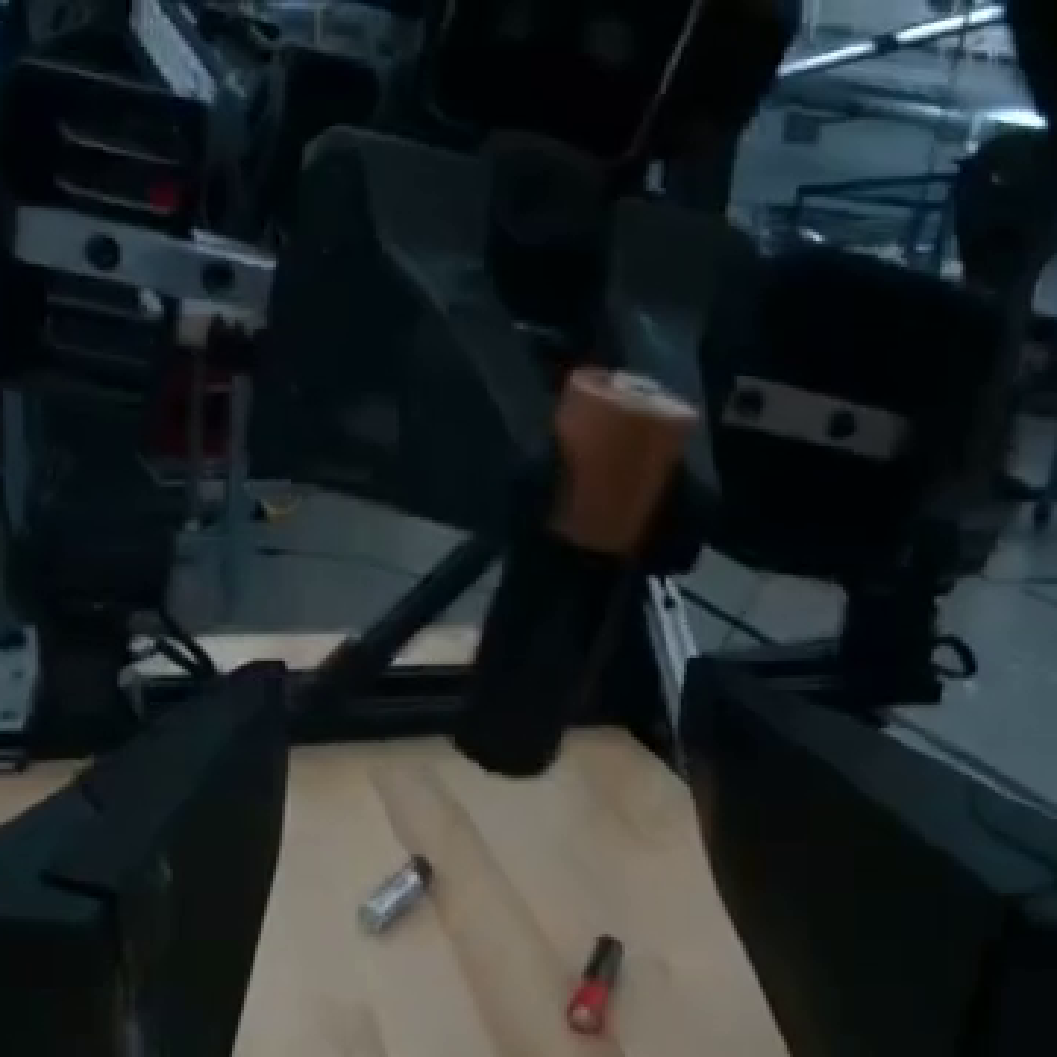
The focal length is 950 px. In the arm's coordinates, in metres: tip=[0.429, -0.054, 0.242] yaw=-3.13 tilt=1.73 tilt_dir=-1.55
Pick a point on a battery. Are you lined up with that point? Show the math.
Battery: at (571, 576)
Spot straight below the gripper: (478, 702)
Gap right in the image ~ 0.009 m
Gap up in the image ~ 0.000 m
Image right, in the arm's axes = (cos(yaw), sin(yaw)) = (cos(-3.13), sin(-3.13)) = (-1.000, -0.012)
Image up, in the arm's axes = (-sin(yaw), cos(yaw)) = (0.012, -1.000)
Move = gap right * image right + gap up * image up = 0.009 * (-1.000, -0.012) + 0.000 * (0.012, -1.000) = (-0.009, 0.000) m
Goal = tip + move = (0.429, -0.054) + (-0.009, 0.000) = (0.420, -0.054) m
Distance to move = sqrt((-0.009)**2 + 0.000**2) = 0.009 m
Lined up (within 0.02 m)? 0.009 < 0.02, so yes
